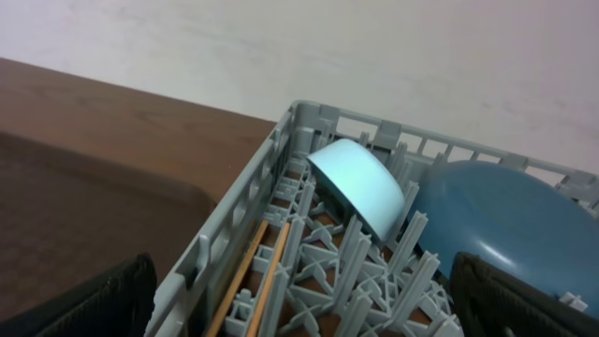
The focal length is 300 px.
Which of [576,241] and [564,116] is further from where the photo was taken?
[564,116]

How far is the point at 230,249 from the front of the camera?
244 mm

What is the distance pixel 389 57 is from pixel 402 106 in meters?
0.091

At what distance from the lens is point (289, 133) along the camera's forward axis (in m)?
0.426

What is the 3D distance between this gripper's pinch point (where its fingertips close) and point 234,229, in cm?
15.8

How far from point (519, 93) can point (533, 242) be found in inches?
14.18

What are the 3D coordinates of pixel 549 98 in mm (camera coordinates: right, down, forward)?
(431, -117, 512)

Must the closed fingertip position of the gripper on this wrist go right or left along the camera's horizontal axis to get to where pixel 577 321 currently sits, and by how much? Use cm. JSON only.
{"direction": "right", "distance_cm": 5.3}

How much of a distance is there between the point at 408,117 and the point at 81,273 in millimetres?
528

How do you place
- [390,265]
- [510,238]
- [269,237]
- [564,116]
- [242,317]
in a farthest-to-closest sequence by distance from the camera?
[564,116]
[269,237]
[390,265]
[510,238]
[242,317]

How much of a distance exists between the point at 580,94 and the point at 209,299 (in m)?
0.646

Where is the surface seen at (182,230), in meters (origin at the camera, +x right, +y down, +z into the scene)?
(-0.121, 0.068, 0.323)

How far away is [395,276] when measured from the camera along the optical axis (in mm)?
306

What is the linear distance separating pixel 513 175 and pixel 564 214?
61 mm

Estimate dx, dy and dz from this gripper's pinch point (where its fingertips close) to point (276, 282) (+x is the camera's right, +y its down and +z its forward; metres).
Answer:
(-0.012, 0.038, 0.096)

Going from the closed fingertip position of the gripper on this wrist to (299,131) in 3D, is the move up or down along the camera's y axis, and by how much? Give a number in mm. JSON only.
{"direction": "up", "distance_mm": 90}

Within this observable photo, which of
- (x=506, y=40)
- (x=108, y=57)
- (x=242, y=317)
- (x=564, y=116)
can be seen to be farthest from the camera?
(x=108, y=57)

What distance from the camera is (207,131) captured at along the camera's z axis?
52.9 centimetres

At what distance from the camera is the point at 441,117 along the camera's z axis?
1.812ft

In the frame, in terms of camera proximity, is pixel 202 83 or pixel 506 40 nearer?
pixel 506 40

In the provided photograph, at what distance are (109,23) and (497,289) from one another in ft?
2.295

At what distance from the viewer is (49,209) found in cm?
31.3

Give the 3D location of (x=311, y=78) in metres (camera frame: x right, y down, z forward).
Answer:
(0.026, -0.162, 0.554)

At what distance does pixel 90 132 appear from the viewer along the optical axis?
45.6 centimetres

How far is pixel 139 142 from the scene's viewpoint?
0.458 m

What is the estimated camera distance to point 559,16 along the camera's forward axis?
460mm
